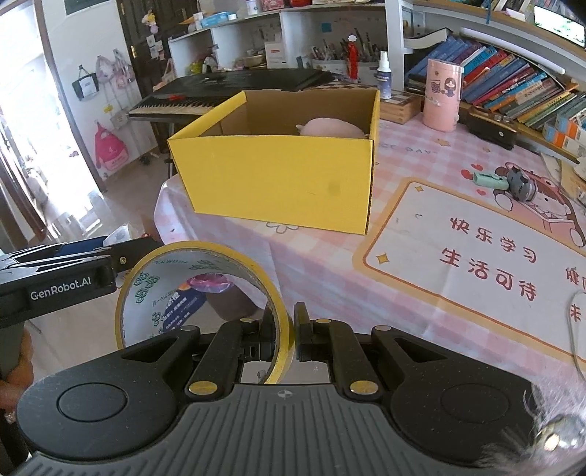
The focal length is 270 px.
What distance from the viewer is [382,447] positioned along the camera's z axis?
37mm

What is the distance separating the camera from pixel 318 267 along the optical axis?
0.289m

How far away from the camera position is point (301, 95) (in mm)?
402

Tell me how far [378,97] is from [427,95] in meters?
0.269

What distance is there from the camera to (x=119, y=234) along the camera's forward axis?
0.197 m

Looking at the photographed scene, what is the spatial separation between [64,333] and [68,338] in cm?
6.4

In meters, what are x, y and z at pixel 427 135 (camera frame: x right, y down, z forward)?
(0.306, -0.229, 0.490)

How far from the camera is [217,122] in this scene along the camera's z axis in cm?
37.9

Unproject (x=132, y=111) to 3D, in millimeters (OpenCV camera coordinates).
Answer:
(-711, -622, 1038)

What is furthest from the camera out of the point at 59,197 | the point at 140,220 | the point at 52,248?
the point at 59,197

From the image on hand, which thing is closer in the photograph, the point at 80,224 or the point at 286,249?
the point at 286,249

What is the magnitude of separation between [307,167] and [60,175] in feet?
9.329

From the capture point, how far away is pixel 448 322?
0.700 feet

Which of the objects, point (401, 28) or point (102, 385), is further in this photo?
point (401, 28)

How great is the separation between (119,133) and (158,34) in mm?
1021

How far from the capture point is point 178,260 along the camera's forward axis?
12.4 cm

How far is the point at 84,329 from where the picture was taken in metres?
1.146
